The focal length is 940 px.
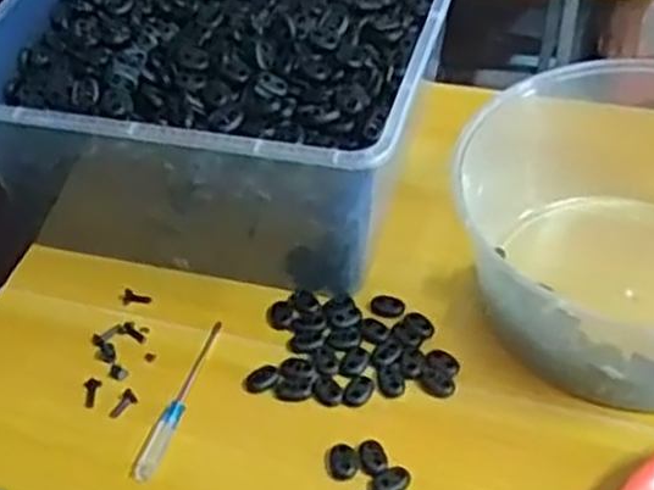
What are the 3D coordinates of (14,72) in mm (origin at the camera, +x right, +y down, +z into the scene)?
(-222, -122, 657)

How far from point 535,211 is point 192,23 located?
280 mm

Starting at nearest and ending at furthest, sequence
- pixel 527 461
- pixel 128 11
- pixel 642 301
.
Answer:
1. pixel 527 461
2. pixel 642 301
3. pixel 128 11

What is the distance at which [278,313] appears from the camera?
623 millimetres

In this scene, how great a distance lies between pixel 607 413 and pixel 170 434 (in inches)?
10.17

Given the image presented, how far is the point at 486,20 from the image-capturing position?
181.4 cm

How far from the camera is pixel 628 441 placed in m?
0.55

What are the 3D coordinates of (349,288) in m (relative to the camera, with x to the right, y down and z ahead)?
(0.014, 0.029, 0.634)

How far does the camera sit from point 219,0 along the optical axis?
0.72 metres

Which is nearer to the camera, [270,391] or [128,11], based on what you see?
[270,391]

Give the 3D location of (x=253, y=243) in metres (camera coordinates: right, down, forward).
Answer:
(-0.051, -0.001, 0.643)

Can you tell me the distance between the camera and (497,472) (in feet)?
1.76

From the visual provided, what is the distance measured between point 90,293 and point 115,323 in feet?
0.12

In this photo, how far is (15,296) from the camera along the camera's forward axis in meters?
0.64

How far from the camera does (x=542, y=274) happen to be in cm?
64.4

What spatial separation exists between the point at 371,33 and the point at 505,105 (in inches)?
4.48

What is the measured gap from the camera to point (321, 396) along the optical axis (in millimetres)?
571

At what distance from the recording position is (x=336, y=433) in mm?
553

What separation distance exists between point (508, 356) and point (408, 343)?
6.2cm

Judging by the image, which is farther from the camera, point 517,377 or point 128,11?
point 128,11

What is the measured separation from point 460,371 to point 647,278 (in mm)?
146

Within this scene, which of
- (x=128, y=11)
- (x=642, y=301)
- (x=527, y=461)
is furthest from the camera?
(x=128, y=11)

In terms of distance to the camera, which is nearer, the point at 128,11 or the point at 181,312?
the point at 181,312
